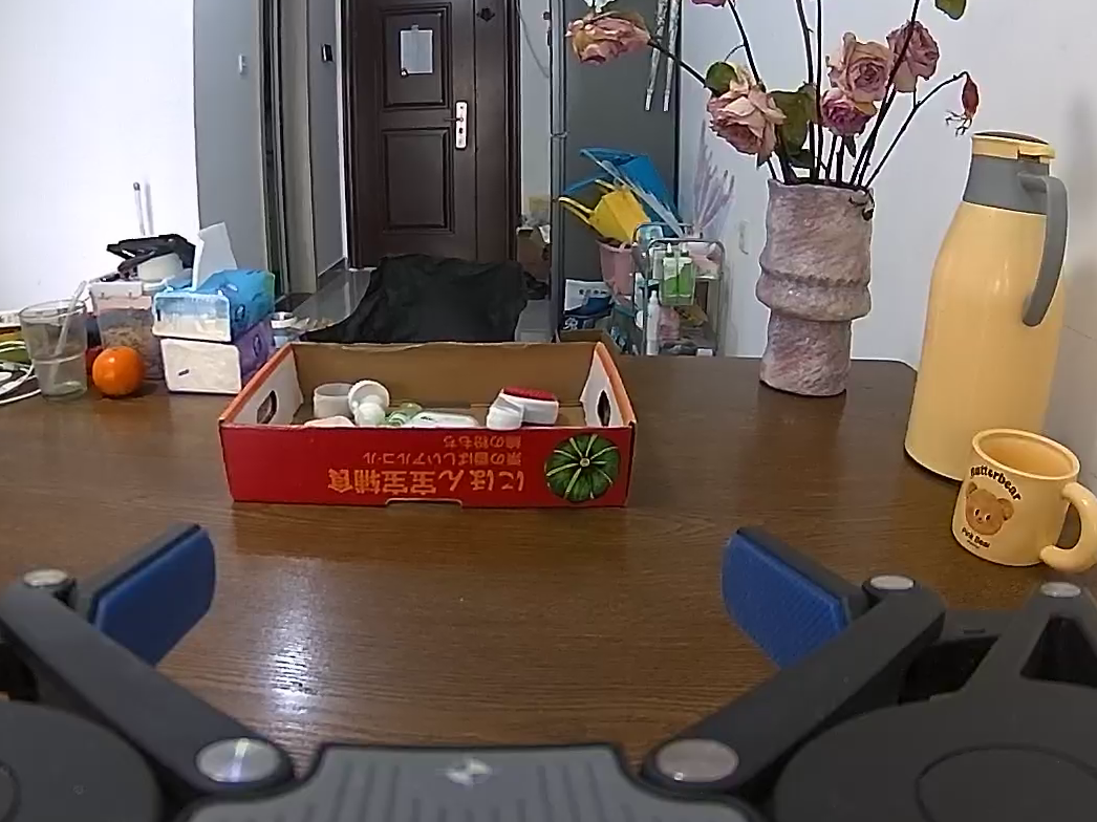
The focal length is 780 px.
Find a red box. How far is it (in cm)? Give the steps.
Location: (571, 463)
Edge pixels: (219, 426), (633, 426)
Size in the image = 633 − 219 = 414 px
Physical size ≈ 32.4 cm
Distance = focal length × physical size ÷ size in the image = 780 × 32.4 ÷ 414 = 61.0 cm
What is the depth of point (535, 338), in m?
3.598
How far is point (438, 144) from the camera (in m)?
5.072
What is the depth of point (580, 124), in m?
3.318
